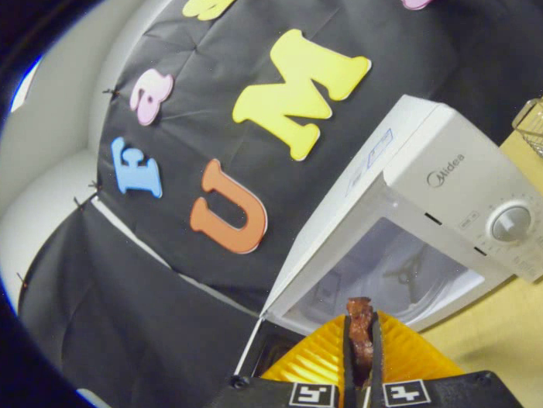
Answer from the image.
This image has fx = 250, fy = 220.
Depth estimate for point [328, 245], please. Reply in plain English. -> Point [328, 245] lies at roughly 24.9 cm from the camera.
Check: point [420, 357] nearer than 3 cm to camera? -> no
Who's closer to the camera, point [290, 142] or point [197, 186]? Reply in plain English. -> The nearer to the camera, of point [290, 142] and point [197, 186], is point [290, 142].
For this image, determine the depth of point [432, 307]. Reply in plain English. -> The camera sees point [432, 307] at a depth of 27.8 cm.
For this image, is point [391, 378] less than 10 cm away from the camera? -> yes
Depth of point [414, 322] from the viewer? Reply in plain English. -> From the lens, point [414, 322] is about 29.8 cm away.
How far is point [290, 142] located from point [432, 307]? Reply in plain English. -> Measured in 3D, the distance from point [290, 142] to point [432, 307] is 58.8 cm.
